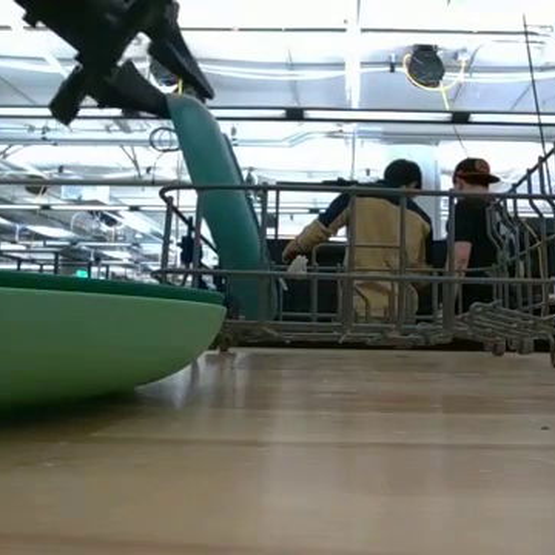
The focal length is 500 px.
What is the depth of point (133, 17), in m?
0.41
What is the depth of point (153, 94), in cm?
46.2
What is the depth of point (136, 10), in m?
0.40
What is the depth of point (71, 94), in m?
0.43
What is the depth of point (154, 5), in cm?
37.4
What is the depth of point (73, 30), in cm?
39.0
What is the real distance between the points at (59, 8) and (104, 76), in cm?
6.3
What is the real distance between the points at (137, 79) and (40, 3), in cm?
9.6
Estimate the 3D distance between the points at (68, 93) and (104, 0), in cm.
8.5
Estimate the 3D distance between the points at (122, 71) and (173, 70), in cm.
6.1
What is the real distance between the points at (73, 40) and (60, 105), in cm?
6.3
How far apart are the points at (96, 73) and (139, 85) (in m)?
0.04
